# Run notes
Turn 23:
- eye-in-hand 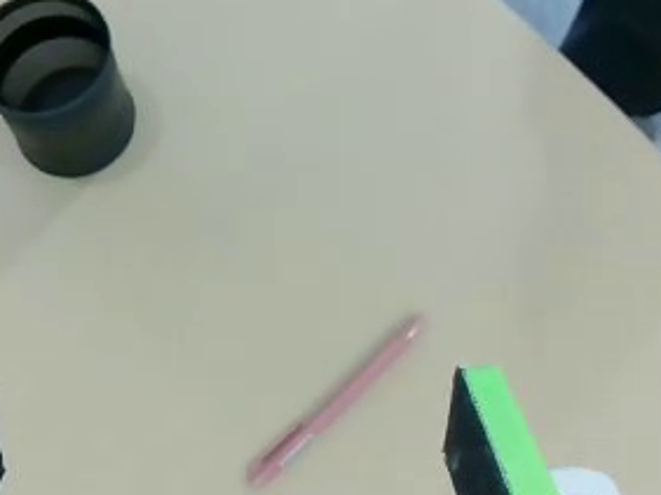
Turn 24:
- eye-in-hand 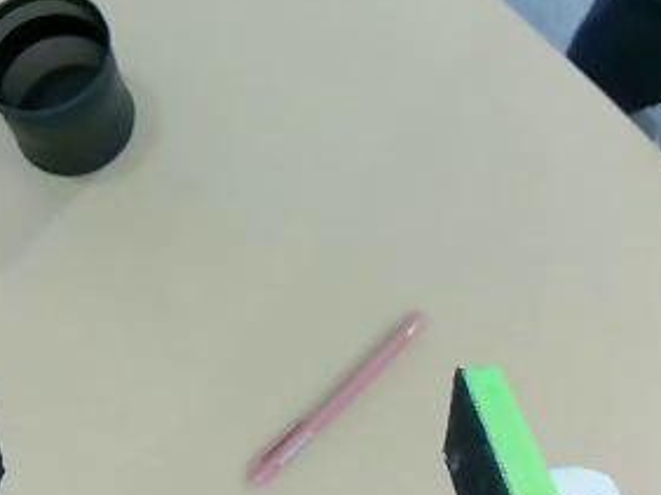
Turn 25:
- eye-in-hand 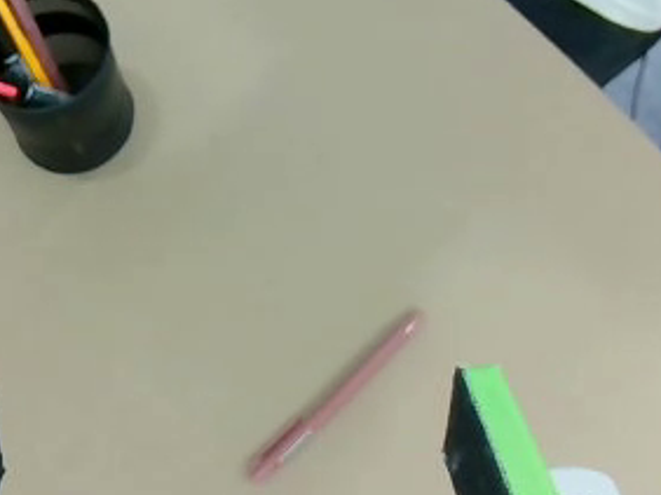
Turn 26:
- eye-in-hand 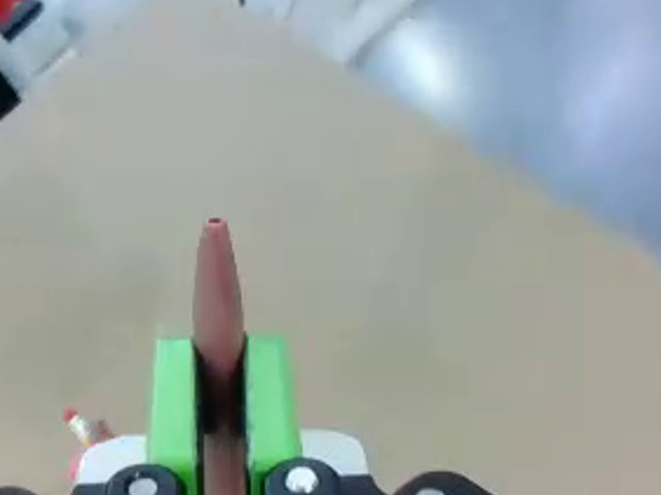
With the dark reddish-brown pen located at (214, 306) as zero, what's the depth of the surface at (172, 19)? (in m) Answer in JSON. {"value_m": 0.733}
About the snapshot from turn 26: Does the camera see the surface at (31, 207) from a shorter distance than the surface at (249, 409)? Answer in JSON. {"value": false}
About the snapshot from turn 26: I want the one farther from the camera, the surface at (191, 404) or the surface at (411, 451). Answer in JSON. {"value": "surface at (411, 451)"}
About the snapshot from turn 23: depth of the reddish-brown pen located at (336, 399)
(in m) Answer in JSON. {"value_m": 0.497}
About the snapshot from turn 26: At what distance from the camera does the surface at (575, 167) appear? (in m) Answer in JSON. {"value_m": 1.734}
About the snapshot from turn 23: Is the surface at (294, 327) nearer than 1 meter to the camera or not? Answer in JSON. {"value": true}
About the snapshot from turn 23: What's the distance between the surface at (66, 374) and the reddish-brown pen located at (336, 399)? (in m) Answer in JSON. {"value_m": 0.162}
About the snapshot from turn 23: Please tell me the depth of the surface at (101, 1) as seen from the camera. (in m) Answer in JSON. {"value_m": 0.567}
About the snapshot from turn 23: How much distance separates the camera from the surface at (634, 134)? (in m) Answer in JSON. {"value_m": 0.564}
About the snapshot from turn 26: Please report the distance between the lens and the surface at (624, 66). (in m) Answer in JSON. {"value_m": 1.822}
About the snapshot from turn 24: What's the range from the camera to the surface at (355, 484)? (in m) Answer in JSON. {"value_m": 0.490}
